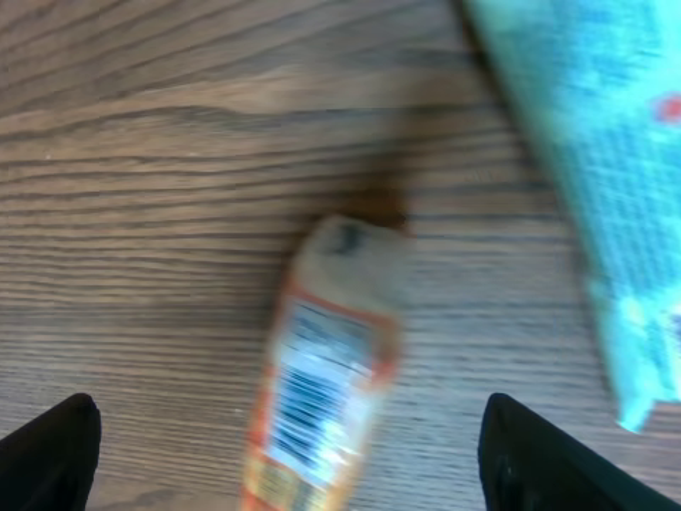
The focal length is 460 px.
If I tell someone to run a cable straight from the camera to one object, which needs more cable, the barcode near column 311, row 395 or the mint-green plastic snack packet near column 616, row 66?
the barcode

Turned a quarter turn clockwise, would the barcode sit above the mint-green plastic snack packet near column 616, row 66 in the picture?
yes

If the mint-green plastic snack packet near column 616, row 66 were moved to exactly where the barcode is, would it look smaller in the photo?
yes

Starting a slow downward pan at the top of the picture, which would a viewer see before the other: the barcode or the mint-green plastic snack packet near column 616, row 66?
the mint-green plastic snack packet

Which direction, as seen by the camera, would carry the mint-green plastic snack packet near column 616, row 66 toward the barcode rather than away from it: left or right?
left

